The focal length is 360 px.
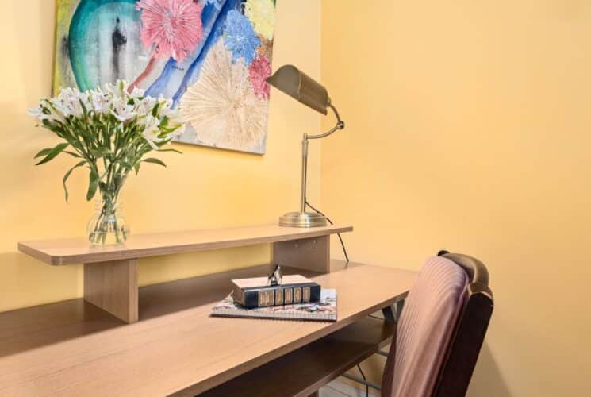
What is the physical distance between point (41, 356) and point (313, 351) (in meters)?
0.69

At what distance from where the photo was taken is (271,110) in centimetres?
158

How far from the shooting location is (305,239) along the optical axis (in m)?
1.41

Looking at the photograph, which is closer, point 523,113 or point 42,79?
point 42,79

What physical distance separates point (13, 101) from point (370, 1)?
1.43 meters

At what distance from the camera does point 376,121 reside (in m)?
1.62

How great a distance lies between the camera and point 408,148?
151cm

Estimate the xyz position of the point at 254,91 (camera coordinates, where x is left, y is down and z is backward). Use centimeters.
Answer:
(17, -43, -147)

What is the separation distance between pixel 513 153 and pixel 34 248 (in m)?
1.42

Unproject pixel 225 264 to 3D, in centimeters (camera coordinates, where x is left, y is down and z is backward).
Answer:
(27, 25, -138)

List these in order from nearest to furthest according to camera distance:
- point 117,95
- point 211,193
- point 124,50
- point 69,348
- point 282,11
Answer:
point 69,348 < point 117,95 < point 124,50 < point 211,193 < point 282,11

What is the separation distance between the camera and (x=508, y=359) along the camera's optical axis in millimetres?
1263

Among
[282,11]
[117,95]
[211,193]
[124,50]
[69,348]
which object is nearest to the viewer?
[69,348]

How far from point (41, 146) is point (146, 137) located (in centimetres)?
32

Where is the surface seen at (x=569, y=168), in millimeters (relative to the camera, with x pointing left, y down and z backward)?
(-869, -94, -1148)

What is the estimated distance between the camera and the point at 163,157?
117 cm

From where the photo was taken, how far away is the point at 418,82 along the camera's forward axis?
149 centimetres

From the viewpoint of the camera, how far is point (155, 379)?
1.89 ft

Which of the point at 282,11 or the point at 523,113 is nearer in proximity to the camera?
the point at 523,113

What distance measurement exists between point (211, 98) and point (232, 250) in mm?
572

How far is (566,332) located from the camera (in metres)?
1.15

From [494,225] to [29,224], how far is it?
4.73ft

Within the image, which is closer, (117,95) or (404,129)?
(117,95)
